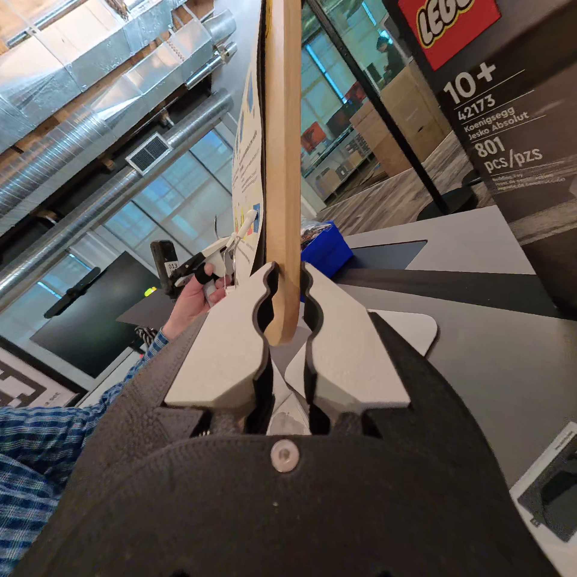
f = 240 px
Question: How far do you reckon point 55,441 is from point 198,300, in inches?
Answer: Estimated: 11.9in.

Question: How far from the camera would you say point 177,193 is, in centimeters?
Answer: Close to 497.4cm.

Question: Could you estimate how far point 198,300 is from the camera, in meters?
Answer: That's 0.468m.

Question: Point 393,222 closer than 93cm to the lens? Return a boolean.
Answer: false

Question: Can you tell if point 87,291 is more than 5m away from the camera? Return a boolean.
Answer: false

